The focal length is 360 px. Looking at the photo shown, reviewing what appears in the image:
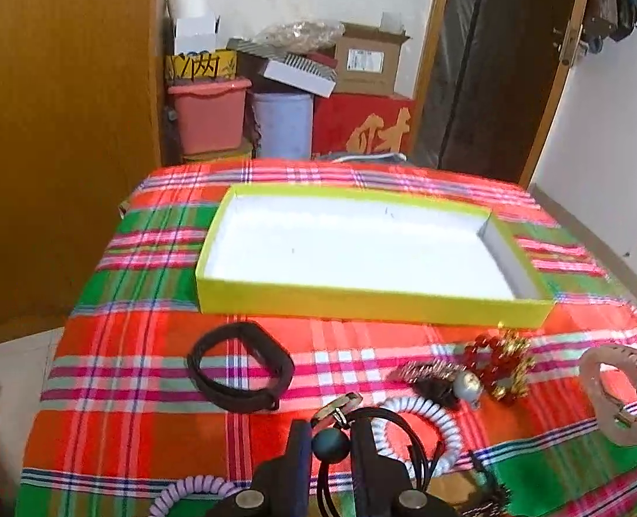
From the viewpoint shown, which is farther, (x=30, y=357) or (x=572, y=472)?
(x=30, y=357)

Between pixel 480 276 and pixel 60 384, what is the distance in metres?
0.36

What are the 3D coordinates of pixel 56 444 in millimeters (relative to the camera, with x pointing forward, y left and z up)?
(152, 161, -100)

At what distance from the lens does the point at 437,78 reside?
1.63m

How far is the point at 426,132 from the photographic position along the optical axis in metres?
1.83

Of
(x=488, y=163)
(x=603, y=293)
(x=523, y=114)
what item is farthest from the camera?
(x=488, y=163)

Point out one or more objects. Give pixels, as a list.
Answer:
- black cord [337,504]
- small teal bead [326,442]

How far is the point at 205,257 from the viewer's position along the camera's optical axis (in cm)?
26.0

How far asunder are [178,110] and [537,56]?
182.1 centimetres

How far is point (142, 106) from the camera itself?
2.049 ft

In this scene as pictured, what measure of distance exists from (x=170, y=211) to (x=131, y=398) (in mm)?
228

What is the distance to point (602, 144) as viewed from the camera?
55.09 inches

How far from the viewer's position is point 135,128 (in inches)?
25.38

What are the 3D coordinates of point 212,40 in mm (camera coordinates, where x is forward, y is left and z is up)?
(820, 283, 608)

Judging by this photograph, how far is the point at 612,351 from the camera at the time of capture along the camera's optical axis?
0.557 feet

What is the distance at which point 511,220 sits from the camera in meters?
0.43

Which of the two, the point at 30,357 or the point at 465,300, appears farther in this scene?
the point at 30,357

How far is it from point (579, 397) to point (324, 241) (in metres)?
0.26
